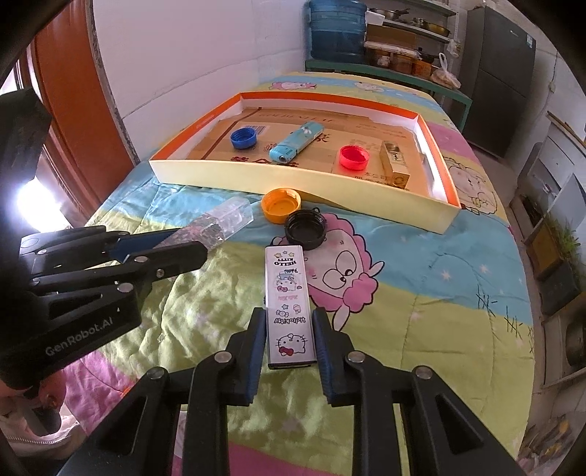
Let me know the depth of the Hello Kitty lighter located at (289,304). No need to be exact.
=> 12 centimeters
So how far away from us is point (364,381) in this picture? No need to be exact.
=> 6 centimeters
Please compute the straight-line distance between the Hello Kitty lighter located at (289,304) and point (364,381). No need to be exact.
=> 7 centimeters
From this vantage point, how far off is point (114,309)? No need to be exact.
=> 6 centimeters
